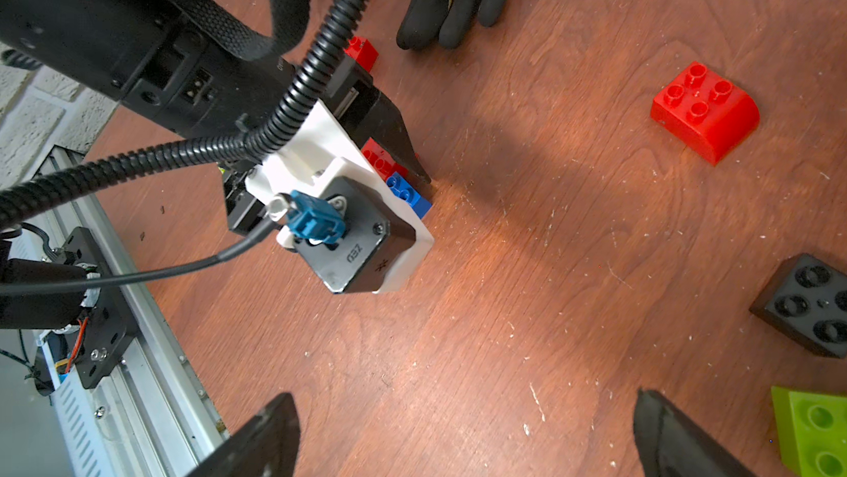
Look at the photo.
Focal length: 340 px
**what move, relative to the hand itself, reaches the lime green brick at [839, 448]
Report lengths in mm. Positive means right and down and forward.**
[147, 51, 23]

